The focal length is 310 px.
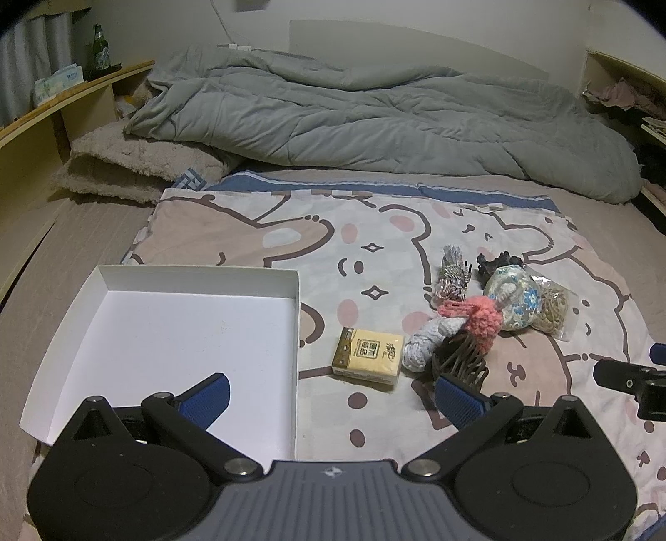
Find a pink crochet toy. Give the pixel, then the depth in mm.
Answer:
[478,318], 300 mm

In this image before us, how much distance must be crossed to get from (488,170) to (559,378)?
643 mm

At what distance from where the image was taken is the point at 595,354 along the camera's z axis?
0.362 metres

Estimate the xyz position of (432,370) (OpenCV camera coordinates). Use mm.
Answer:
(118, 72, 350)

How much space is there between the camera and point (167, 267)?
387 mm

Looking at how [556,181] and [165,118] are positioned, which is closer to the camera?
[165,118]

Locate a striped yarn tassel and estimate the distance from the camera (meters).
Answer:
(451,276), 0.427 meters

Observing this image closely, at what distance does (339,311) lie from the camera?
0.416 meters

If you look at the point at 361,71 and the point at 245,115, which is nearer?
the point at 245,115

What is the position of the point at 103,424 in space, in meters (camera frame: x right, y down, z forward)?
(-0.073, 0.037, 0.075)

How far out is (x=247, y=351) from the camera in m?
0.367

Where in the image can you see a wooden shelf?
(51, 108)

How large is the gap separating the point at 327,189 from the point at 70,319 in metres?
0.499

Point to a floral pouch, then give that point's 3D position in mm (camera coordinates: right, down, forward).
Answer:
(516, 298), at (254, -14, 379)

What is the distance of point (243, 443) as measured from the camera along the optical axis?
0.291 m

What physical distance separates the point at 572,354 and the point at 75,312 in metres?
0.721

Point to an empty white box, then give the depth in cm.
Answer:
(175, 333), 37.1 cm

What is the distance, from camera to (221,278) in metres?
0.403

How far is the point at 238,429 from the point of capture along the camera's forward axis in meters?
0.299

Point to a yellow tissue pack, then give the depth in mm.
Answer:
[369, 354], 337 mm

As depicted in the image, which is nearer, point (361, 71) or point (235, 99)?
point (235, 99)

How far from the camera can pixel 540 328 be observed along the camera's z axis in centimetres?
39.5

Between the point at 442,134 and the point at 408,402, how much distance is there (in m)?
0.718
